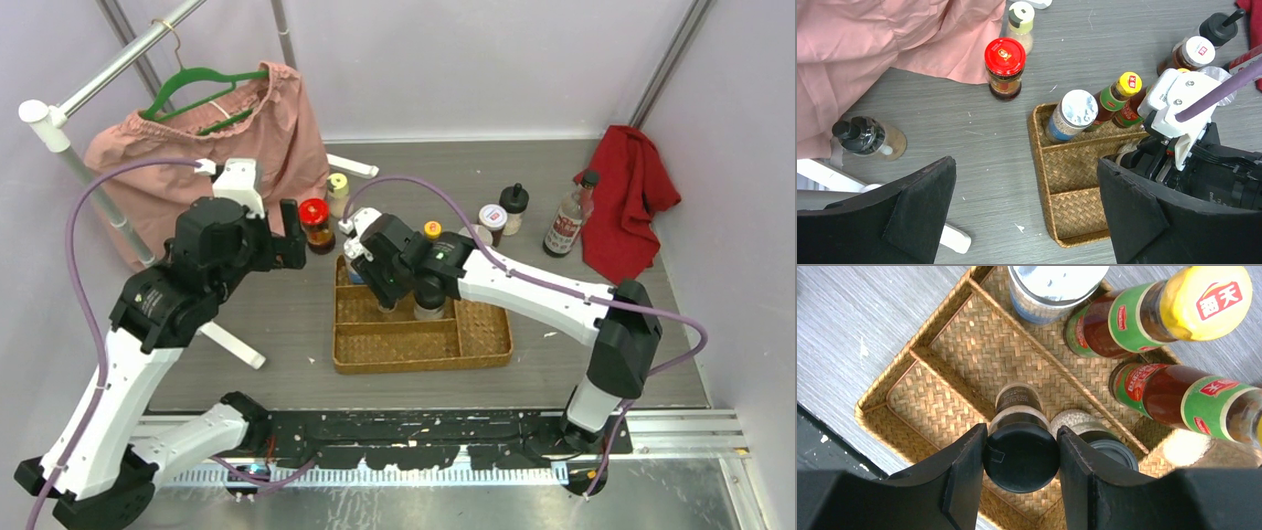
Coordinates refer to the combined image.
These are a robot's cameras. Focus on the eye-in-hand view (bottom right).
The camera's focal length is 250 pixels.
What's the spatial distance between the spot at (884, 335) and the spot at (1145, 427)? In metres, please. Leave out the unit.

0.319

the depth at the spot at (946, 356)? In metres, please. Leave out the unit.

0.284

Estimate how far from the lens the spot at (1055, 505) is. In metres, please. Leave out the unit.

0.322

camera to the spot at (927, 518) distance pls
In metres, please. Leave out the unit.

0.060

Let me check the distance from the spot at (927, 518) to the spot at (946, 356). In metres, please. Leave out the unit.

0.247

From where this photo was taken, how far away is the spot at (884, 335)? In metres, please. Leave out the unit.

0.277

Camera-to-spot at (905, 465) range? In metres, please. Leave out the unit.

0.306

